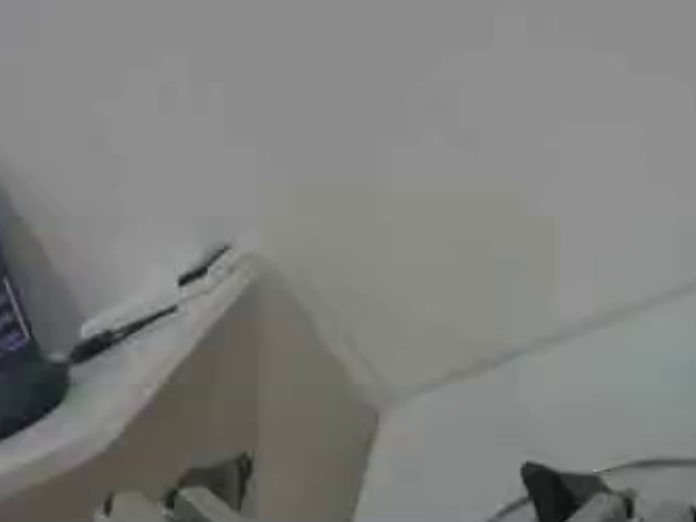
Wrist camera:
Measured from the camera, the closer of the point at (315, 143) and the point at (84, 518) is the point at (315, 143).
Seen from the camera, the point at (520, 499) lies at a depth of 46.8 centimeters.
The range from the camera to the point at (537, 254) is 65.7 centimeters.
